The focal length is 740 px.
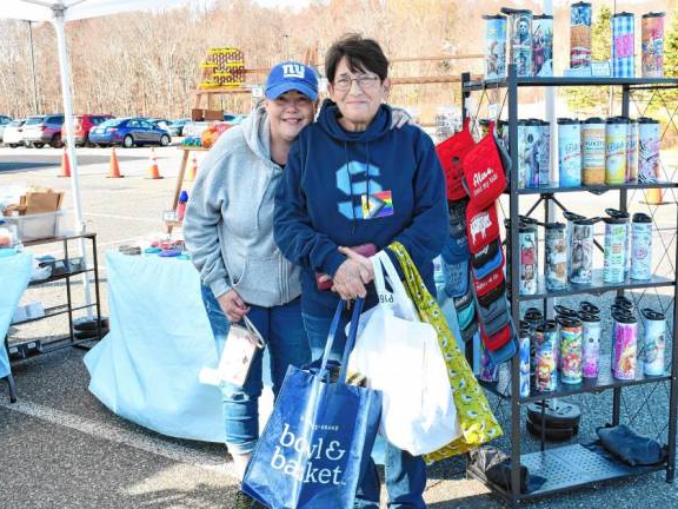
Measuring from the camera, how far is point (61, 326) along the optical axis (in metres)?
5.73

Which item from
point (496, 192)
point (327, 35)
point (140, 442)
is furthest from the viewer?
point (327, 35)

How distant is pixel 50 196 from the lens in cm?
495

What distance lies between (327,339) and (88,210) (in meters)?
10.8

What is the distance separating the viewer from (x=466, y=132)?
2.98 m

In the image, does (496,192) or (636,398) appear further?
(636,398)

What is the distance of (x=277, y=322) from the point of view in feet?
9.22

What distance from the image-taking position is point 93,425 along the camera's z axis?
3916 mm

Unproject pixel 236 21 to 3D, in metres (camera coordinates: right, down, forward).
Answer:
(-9.11, -20.58, 65.40)

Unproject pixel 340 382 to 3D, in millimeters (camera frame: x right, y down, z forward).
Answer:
(6, 395, 2280)

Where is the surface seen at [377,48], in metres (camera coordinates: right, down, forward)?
(0.12, -0.66, 2.38)

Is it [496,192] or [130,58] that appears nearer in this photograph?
[496,192]

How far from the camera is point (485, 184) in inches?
106

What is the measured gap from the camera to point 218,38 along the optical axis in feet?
200

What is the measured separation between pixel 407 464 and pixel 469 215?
3.11 feet

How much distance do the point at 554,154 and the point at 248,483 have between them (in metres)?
2.00

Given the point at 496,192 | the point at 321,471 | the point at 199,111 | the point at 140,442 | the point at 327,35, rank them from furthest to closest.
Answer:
the point at 327,35 > the point at 199,111 > the point at 140,442 > the point at 496,192 > the point at 321,471

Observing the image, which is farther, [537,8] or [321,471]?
[537,8]

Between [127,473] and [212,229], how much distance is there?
135 centimetres

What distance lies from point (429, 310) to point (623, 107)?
67.8 inches

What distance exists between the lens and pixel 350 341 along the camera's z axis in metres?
2.34

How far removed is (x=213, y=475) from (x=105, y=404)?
3.46 ft

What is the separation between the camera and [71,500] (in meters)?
3.15
